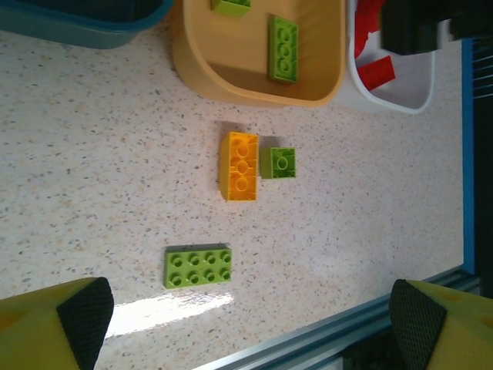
(1) Name the side of the long green brick at (x=198, y=267) where the small green brick at (x=283, y=162) is, right or left.
Solution: right
(2) For someone facing the camera, would it be right to tell them the long green brick at (x=198, y=267) is on their left compared to the small green brick at (x=283, y=162)?
Solution: no
(3) Which of the long green brick at (x=198, y=267) or the orange brick at (x=240, y=165) leaves more empty space between itself and the top of the image?
Solution: the long green brick
